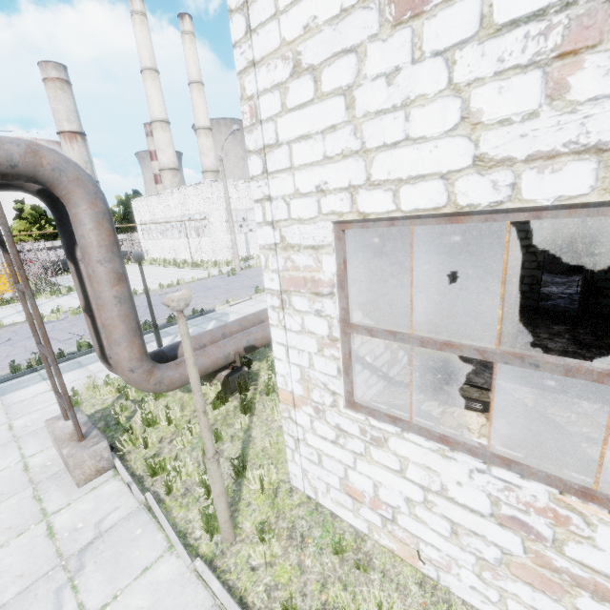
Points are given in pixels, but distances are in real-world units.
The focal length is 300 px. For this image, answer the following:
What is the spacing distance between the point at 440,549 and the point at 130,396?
23.8 feet

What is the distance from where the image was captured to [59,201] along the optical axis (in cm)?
529

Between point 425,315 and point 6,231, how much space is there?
8140 millimetres

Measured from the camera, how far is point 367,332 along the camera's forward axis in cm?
310

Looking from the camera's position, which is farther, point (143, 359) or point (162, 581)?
point (143, 359)

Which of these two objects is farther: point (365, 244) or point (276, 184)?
point (365, 244)

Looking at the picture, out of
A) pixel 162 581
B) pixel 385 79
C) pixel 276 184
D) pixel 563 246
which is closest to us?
pixel 385 79

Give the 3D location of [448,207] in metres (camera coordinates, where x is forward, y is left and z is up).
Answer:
(2.27, -1.07, 0.73)

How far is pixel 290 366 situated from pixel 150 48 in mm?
54468

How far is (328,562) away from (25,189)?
712 centimetres

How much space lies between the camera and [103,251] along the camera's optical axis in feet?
16.3

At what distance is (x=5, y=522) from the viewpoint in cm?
455

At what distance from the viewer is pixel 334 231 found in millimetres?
3027

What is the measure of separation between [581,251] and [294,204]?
15712 millimetres

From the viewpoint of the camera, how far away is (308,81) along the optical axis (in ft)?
8.95

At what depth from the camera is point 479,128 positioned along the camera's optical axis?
2.02 meters

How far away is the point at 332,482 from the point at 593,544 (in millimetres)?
2617

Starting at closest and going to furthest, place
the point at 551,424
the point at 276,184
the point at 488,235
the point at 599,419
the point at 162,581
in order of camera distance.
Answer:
1. the point at 276,184
2. the point at 162,581
3. the point at 551,424
4. the point at 599,419
5. the point at 488,235

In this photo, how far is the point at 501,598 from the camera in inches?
114

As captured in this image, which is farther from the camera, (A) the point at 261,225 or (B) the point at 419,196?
(A) the point at 261,225

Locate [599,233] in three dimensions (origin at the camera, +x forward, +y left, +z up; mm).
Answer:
(8438, -8161, 1964)

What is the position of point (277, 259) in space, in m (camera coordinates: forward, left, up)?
(3.60, 0.32, 0.53)

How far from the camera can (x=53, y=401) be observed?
784 centimetres
